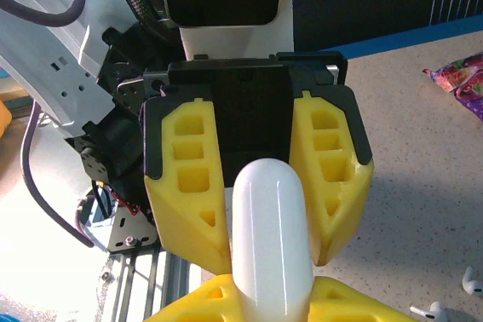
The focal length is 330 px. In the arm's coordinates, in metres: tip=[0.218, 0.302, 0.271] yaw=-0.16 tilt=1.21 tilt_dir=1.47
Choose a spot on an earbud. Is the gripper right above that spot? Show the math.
Earbud: pixel (478, 288)
Spot straight below the gripper: (278, 298)
Offset right in the image ≈ 0.159 m
Offset up in the image ≈ 0.099 m
Image right, in the arm's axes = (cos(yaw), sin(yaw)) = (cos(-0.16), sin(-0.16)) = (0.987, -0.159)
Image up, in the arm's axes = (-sin(yaw), cos(yaw)) = (0.159, 0.987)
Move = offset right × image right + offset up × image up = 0.159 × (0.987, -0.159) + 0.099 × (0.159, 0.987) = (0.173, 0.072) m
Goal = tip + move = (0.218, 0.302) + (0.173, 0.072) = (0.391, 0.374) m
Distance to move = √(0.173² + 0.072²) = 0.187 m
Lined up (within 0.02 m)? 0.187 ≥ 0.02, so no
